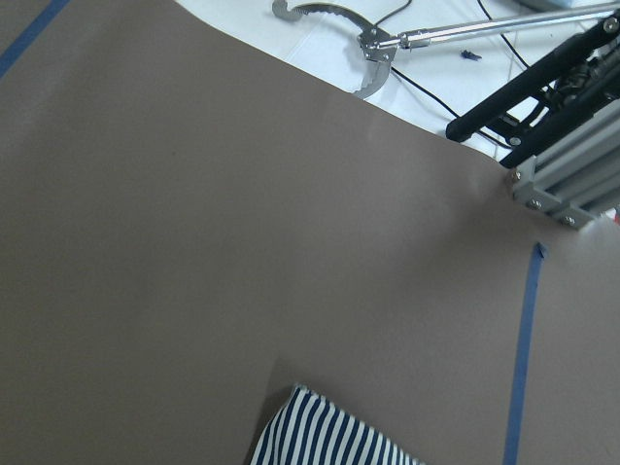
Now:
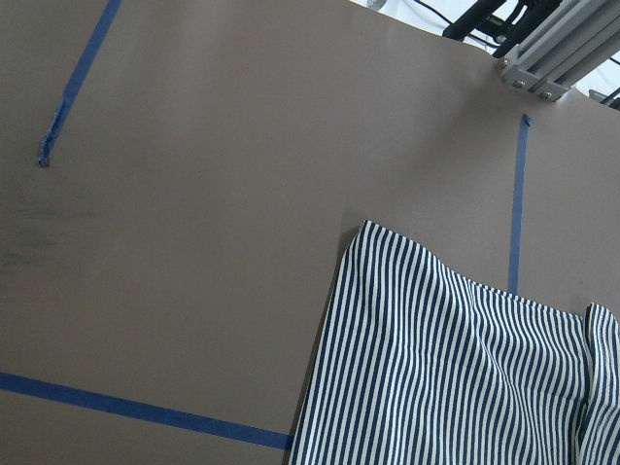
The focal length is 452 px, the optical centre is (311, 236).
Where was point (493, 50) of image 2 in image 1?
[504, 151]
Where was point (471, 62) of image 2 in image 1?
[475, 171]
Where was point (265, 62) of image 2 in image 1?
[204, 148]
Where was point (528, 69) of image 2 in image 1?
[546, 189]
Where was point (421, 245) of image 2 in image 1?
[380, 421]
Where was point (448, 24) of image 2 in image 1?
[454, 117]
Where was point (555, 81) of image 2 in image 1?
[580, 206]
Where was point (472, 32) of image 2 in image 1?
[481, 129]
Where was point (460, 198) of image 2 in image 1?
[442, 353]
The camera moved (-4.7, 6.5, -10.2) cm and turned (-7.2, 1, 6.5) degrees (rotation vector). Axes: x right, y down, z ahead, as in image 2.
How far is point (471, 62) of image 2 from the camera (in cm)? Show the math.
In image 1: (475, 171)
Lens distortion: small
Without the rotation = (475, 171) rotated by (7.2, -1, -6.5) degrees = (459, 94)
Shift in y = 94 - 62 = 32 px
Pixels from centre = 94 - 236 = -142 px
Depth = (focal length · move down - pixels from centre · move ahead) / shift = (452 · 6.5 - (-142) · (-10.2)) / 32 = (2938 - 1448.4) / 32 = 1489.6 / 32 = 46.5 cm
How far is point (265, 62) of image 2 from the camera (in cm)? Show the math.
In image 1: (204, 148)
Lens distortion: small
Without the rotation = (204, 148) rotated by (7.2, -1, -6.5) degrees = (179, 101)
Shift in x = 179 - 265 = -86 px
Pixels from centre = 179 - 311 = -132 px
Depth = (focal length · move right - pixels from centre · move ahead) / shift = (452 · (-4.7) - (-132) · (-10.2)) / (-86) = (-2124.4 - 1346.4) / (-86) = -3470.8 / (-86) = 40.4 cm
